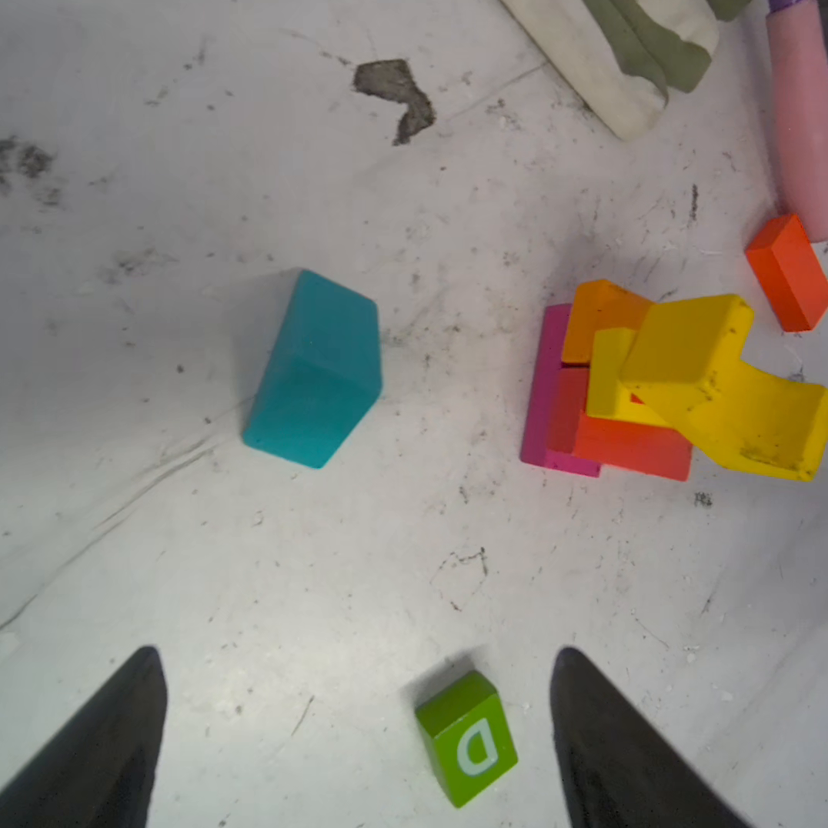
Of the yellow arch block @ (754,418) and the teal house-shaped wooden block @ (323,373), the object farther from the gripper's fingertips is the yellow arch block.
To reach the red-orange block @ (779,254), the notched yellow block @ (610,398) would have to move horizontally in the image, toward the right.
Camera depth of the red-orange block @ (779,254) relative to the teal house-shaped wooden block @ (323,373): farther.
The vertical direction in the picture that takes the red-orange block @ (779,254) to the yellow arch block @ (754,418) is down.
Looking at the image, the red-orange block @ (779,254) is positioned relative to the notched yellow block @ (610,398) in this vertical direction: up.
